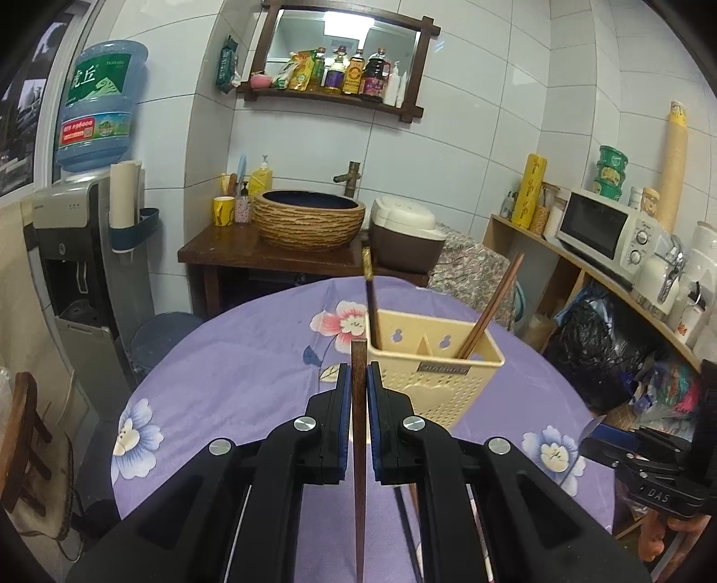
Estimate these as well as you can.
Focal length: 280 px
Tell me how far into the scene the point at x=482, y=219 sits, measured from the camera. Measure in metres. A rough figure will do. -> It's 1.26 metres away.
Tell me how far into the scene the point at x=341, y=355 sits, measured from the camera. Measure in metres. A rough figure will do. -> It's 0.44 metres away.
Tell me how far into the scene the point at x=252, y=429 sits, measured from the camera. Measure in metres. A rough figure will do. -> It's 0.29 metres away.
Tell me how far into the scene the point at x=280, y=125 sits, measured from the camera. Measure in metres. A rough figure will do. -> It's 0.93 metres away.
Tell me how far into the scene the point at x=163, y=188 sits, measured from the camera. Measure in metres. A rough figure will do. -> It's 0.63 metres away.
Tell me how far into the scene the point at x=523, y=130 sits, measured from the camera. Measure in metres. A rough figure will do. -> It's 1.02 metres away.
